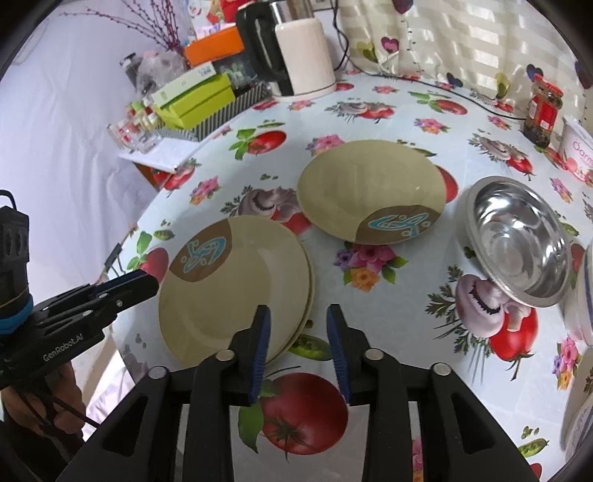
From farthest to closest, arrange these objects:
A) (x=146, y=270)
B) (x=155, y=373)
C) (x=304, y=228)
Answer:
(x=146, y=270), (x=304, y=228), (x=155, y=373)

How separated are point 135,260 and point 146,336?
133 mm

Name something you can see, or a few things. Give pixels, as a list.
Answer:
- steel bowl [518, 244]

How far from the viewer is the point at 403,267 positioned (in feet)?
0.566

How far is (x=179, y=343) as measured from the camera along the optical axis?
167 mm

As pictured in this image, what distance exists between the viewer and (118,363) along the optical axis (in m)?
0.194

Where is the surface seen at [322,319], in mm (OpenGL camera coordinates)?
(20, -52, -170)

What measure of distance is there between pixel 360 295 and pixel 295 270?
0.183 ft

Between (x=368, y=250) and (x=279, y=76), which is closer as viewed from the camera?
(x=368, y=250)

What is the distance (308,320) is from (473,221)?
0.152 metres

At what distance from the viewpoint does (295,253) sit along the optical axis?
18.6cm

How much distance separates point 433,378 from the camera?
0.198ft

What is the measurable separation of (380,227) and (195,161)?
34.2cm

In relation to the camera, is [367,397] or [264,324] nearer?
[367,397]

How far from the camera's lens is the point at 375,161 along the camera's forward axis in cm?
22.8

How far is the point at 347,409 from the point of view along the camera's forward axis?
0.130m

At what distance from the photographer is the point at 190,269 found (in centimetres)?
21.0

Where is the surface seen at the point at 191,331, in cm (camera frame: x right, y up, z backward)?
(-9.3, -7.1, -17.9)
